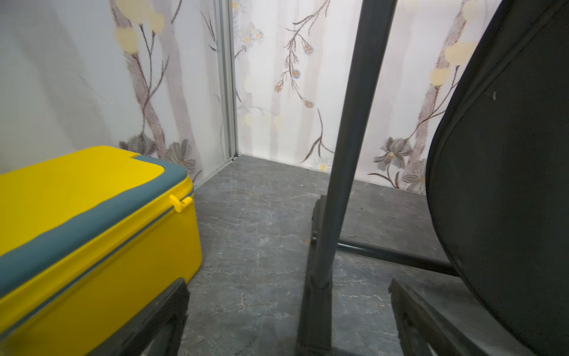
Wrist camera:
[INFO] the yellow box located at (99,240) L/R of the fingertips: left
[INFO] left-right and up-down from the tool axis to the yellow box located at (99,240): left 144 millimeters / down 20 millimeters
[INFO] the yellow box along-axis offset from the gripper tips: 51 millimeters
